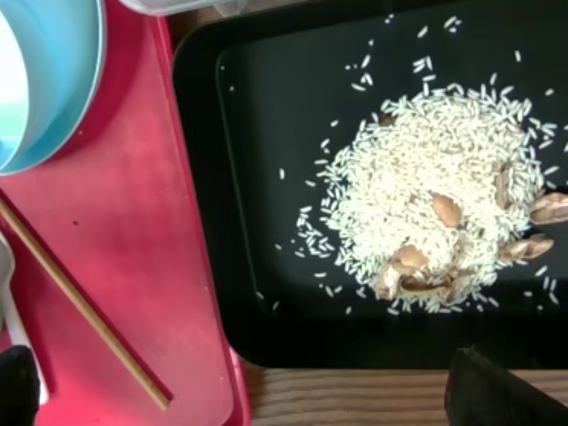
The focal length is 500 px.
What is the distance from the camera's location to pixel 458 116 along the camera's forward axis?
0.25 meters

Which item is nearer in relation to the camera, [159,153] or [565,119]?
[565,119]

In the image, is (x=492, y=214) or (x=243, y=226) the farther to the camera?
(x=243, y=226)

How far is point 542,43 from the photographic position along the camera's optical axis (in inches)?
9.36

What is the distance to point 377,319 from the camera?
299 mm

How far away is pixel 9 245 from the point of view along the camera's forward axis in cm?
33.4

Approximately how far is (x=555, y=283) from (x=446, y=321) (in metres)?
0.06

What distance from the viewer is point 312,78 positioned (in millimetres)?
261

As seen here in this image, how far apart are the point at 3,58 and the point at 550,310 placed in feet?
1.14

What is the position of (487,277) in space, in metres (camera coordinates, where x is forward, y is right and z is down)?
(0.277, 0.108, 0.034)

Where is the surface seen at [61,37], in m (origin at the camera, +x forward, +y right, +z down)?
(0.268, -0.127, -0.100)

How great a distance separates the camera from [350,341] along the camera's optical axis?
29.5cm

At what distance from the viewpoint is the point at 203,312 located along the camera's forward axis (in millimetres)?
323

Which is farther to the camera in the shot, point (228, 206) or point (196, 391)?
point (196, 391)

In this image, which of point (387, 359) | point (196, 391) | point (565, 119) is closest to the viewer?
point (565, 119)

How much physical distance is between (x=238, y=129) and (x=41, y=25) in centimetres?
12.6

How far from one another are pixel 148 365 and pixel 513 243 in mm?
245

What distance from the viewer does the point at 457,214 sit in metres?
0.26

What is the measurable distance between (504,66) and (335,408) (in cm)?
22.7

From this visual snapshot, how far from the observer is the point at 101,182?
305mm

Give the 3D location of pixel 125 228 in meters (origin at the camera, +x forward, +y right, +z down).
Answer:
(0.313, -0.102, 0.010)

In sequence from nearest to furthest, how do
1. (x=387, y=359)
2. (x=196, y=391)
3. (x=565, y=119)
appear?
(x=565, y=119)
(x=387, y=359)
(x=196, y=391)

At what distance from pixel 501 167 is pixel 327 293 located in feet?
0.39
